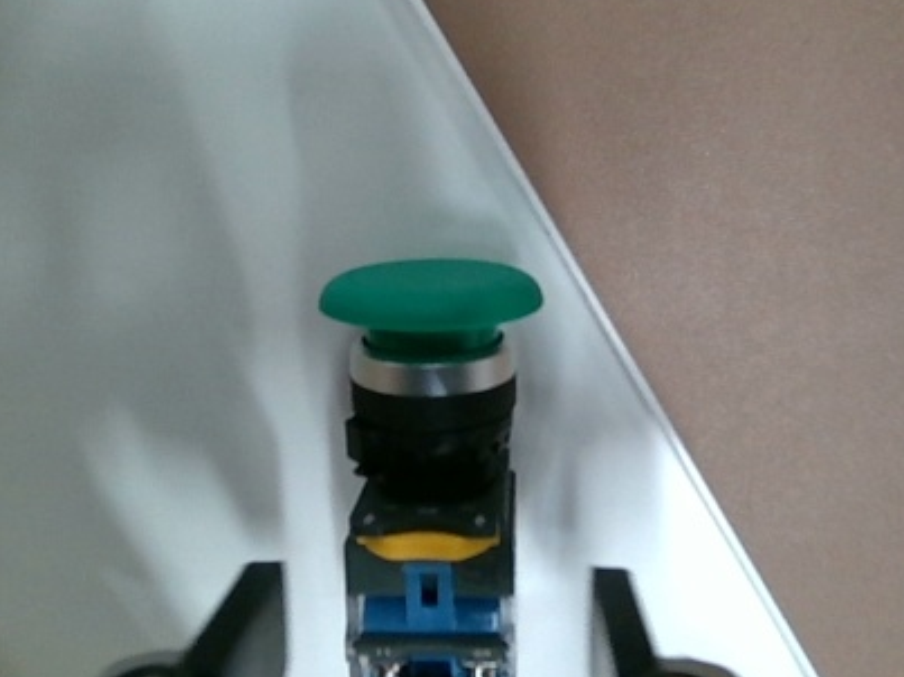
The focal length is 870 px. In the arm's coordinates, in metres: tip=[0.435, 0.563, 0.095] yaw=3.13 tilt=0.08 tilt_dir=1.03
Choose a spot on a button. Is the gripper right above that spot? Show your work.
Button: pixel (429, 474)
Where the gripper would land: (442, 613)
Gap right in the picture: about -0.002 m
Gap up in the picture: about 0.026 m
Picture right, in the arm's axes = (cos(yaw), sin(yaw)) = (cos(3.13), sin(3.13)) = (-1.000, 0.012)
Picture up, in the arm's axes = (-sin(yaw), cos(yaw)) = (-0.012, -1.000)
Move = gap right * picture right + gap up * picture up = -0.002 * (-1.000, 0.012) + 0.026 * (-0.012, -1.000) = (0.002, -0.026) m
New position = tip + move = (0.435, 0.563) + (0.002, -0.026) = (0.437, 0.537) m
Length of the move = sqrt(0.002^2 + (-0.026)^2) = 0.026 m
Lined up (within 0.02 m)? 0.026 >= 0.02, so no
